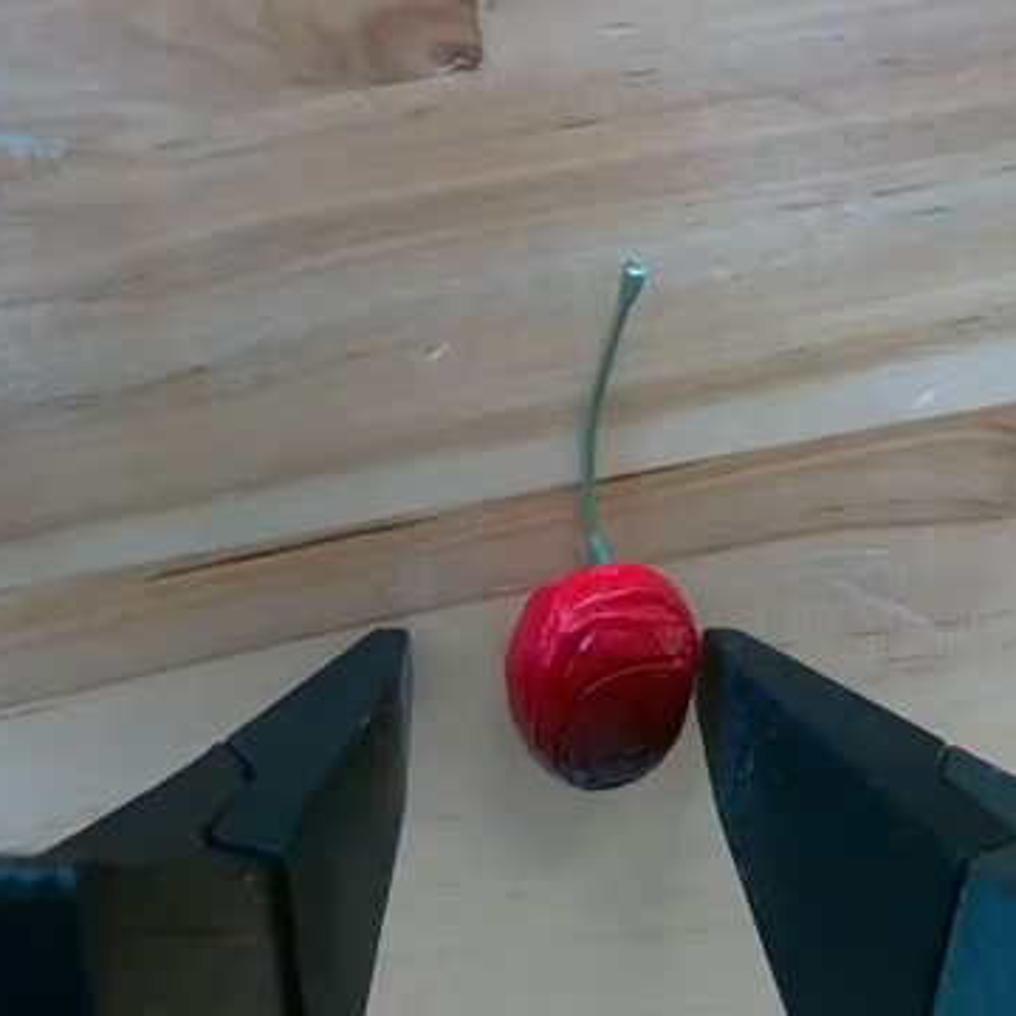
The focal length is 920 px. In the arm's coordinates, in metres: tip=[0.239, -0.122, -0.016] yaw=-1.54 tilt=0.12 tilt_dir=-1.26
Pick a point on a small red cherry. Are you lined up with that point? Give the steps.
Small red cherry: at (602, 673)
Where the gripper would land: (574, 675)
Offset right in the image ≈ 0.001 m
Offset up in the image ≈ 0.004 m
Image right, in the arm's axes = (cos(yaw), sin(yaw)) = (cos(-1.54), sin(-1.54)) = (0.031, -1.000)
Image up, in the arm's axes = (-sin(yaw), cos(yaw)) = (1.000, 0.031)
Move = offset right * image right + offset up * image up = 0.001 * (0.031, -1.000) + 0.004 * (1.000, 0.031) = (0.004, -0.001) m
New position = tip + move = (0.239, -0.122) + (0.004, -0.001) = (0.243, -0.123) m
Length of the move = sqrt(0.004^2 + (-0.001)^2) = 0.004 m
Lined up (within 0.02 m)? 0.004 < 0.02, so yes
